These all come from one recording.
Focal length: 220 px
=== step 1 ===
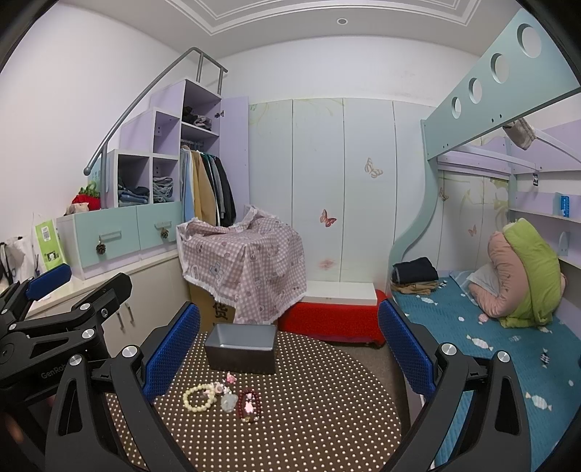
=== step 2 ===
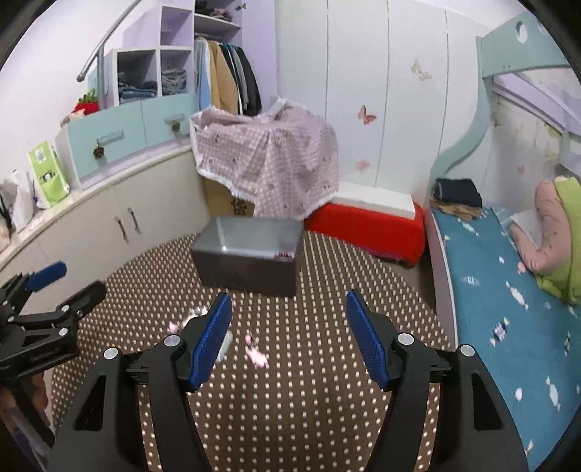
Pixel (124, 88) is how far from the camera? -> About 0.61 meters from the camera.
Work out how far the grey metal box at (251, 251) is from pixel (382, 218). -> My estimate is 1.14 meters.
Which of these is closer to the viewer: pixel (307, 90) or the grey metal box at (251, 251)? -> The grey metal box at (251, 251) is nearer the lens.
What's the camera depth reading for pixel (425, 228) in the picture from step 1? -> It's 1.46 meters away.
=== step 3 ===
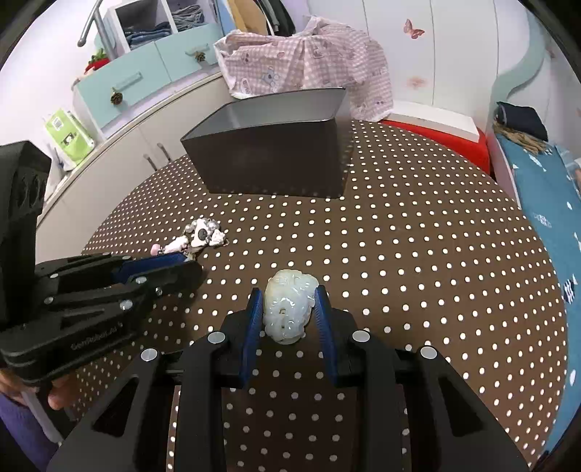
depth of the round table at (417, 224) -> 0.15 meters from the camera.
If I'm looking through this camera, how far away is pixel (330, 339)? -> About 0.08 meters from the camera.
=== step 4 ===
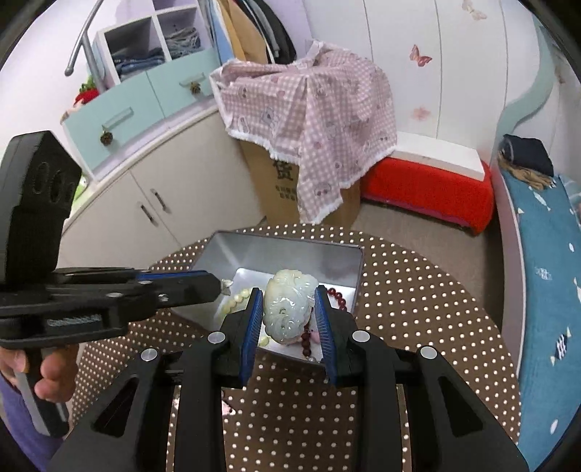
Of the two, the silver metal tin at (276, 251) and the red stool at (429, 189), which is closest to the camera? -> The silver metal tin is the nearer one.
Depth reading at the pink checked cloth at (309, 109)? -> Its depth is about 0.61 meters.
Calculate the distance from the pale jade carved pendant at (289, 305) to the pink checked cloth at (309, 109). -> They're about 0.67 meters apart.
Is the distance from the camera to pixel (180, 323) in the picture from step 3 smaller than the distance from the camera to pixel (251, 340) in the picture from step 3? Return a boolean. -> False
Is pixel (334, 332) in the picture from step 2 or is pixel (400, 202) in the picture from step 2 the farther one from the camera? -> Pixel (400, 202) in the picture from step 2 is further.
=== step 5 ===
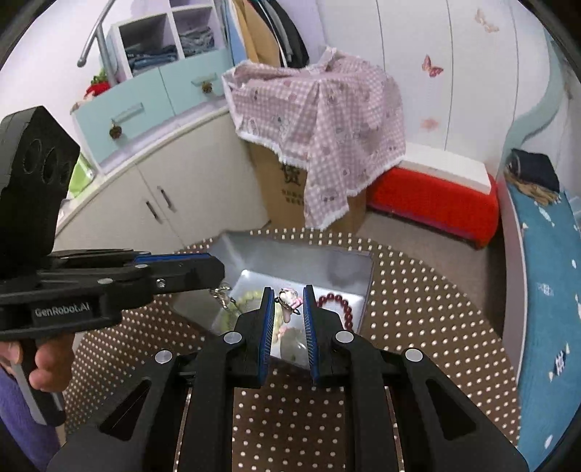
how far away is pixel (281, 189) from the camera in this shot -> Looks like 1.06 meters.
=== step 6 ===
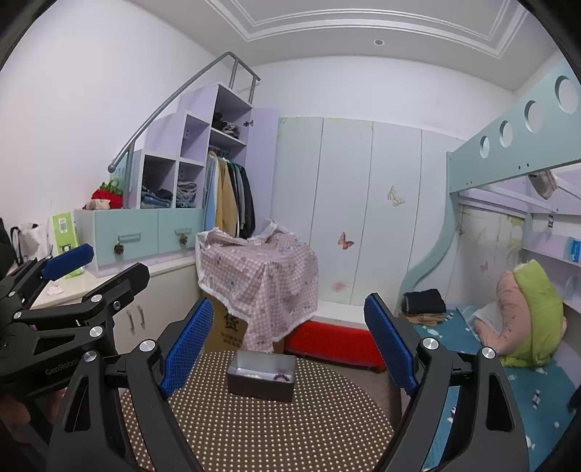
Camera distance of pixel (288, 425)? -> That's 0.33 meters.
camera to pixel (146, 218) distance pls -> I'd estimate 0.97 meters.
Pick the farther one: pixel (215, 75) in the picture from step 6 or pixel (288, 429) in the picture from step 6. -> Pixel (215, 75) in the picture from step 6 is further away.
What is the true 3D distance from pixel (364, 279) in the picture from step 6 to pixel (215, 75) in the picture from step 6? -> About 2.31 meters, straight-line.
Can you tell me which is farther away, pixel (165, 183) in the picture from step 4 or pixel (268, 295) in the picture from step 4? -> The farther one is pixel (165, 183) in the picture from step 4.
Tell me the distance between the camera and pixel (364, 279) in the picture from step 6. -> Estimated at 1.68 meters.
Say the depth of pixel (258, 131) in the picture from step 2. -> 0.83 meters.
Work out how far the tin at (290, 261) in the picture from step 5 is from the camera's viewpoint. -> 0.21 meters or so.
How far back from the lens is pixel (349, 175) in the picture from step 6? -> That's 1.63 meters.
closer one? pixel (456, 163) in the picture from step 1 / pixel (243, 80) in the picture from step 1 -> Pretty sure it's pixel (456, 163) in the picture from step 1.
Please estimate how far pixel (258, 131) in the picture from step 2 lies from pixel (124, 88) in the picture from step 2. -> Straight line: 0.67 meters.
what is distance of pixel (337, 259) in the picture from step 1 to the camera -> That's 1.73 meters.
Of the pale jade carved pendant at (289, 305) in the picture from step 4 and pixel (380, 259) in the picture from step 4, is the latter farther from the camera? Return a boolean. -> True
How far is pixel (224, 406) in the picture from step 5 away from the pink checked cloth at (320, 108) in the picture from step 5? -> approx 0.73 meters
